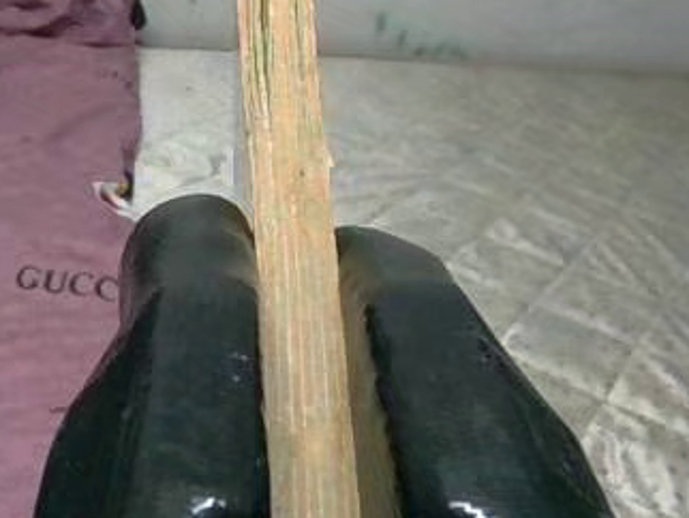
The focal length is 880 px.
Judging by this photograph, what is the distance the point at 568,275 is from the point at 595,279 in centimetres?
2.8

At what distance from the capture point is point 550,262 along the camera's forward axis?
934 mm

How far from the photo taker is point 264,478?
0.062 m

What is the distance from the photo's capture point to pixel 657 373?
2.636 ft

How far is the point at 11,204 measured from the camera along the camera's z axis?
0.806 metres

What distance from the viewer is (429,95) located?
4.281ft

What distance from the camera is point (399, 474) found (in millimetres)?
64

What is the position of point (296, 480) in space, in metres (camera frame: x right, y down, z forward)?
(-0.004, 0.019, 0.075)

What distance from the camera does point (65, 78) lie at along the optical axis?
41.49 inches

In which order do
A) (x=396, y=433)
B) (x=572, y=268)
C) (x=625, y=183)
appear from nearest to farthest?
(x=396, y=433) < (x=572, y=268) < (x=625, y=183)

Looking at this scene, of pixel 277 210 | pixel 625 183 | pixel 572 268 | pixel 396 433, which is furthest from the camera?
pixel 625 183

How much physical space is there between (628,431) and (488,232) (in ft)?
0.973

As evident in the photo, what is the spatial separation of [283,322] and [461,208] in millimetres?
933

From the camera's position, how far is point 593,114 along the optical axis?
134.2 centimetres

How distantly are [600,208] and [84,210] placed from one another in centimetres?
60.1

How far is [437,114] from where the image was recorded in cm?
124.2

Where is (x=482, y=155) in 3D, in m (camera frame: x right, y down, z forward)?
(0.175, -0.135, 1.148)

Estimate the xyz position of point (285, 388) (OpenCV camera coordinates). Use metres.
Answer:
(-0.005, 0.012, 0.079)

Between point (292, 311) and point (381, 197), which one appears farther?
point (381, 197)

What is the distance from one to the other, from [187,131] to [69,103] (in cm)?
14.9

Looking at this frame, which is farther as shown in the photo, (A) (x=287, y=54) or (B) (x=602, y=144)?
(B) (x=602, y=144)

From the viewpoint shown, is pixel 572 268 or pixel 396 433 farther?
pixel 572 268

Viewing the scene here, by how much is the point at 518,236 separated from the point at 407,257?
0.906 metres
